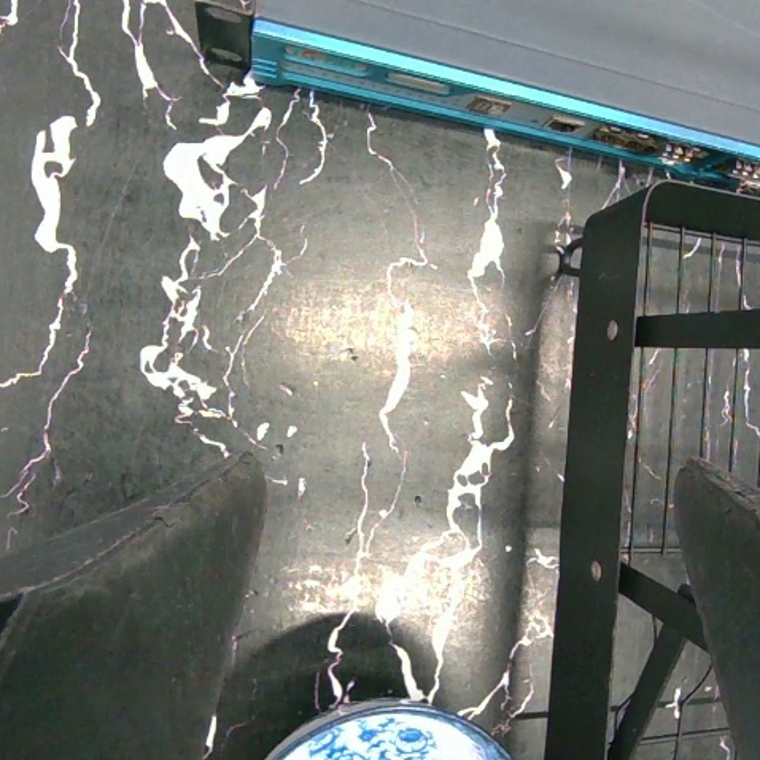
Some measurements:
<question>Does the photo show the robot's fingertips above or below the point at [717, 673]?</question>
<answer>above</answer>
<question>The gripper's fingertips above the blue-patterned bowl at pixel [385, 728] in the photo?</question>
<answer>yes</answer>
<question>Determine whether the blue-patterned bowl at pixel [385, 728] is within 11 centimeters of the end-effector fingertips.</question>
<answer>no</answer>
